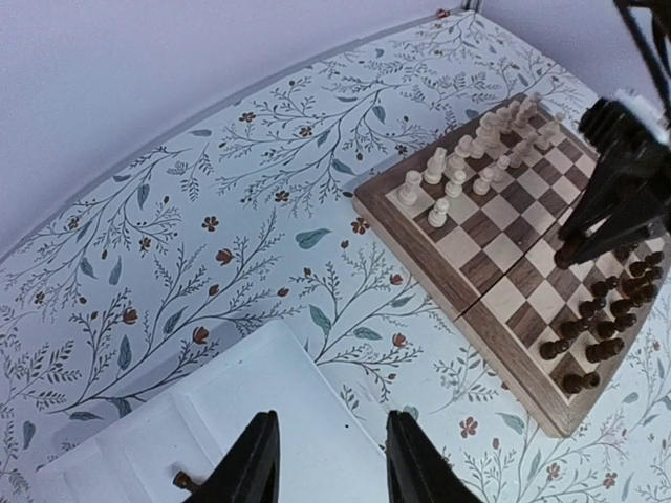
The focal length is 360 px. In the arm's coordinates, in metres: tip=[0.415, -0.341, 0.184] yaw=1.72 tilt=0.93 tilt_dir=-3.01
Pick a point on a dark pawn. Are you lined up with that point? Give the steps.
Dark pawn: at (553, 348)
Spot straight below the gripper: (331, 422)
Error right in the image ≈ 0.174 m
Error up in the image ≈ 0.041 m
Image right, in the arm's axes = (cos(yaw), sin(yaw)) = (cos(1.72), sin(1.72)) = (-0.149, 0.989)
Image up, in the arm's axes = (-sin(yaw), cos(yaw)) = (-0.989, -0.149)
Move = error right × image right + error up × image up = 0.174 × (-0.149, 0.989) + 0.041 × (-0.989, -0.149) = (-0.066, 0.166) m
Target = tip + move = (0.415, -0.341) + (-0.066, 0.166) = (0.349, -0.175) m
Length of the move = √((-0.066)² + 0.166²) = 0.179 m
Lined up (within 0.02 m)? 0.179 ≥ 0.02, so no
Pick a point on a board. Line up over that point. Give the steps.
Board: at (485, 267)
Spot straight below the gripper: (331, 422)
Error right in the image ≈ 0.131 m
Error up in the image ≈ 0.117 m
Image right, in the arm's axes = (cos(yaw), sin(yaw)) = (cos(1.72), sin(1.72)) = (-0.149, 0.989)
Image up, in the arm's axes = (-sin(yaw), cos(yaw)) = (-0.989, -0.149)
Move = error right × image right + error up × image up = 0.131 × (-0.149, 0.989) + 0.117 × (-0.989, -0.149) = (-0.135, 0.112) m
Target = tip + move = (0.415, -0.341) + (-0.135, 0.112) = (0.280, -0.229) m
Length of the move = √((-0.135)² + 0.112²) = 0.175 m
Already lined up (within 0.02 m)? 0.175 ≥ 0.02, so no
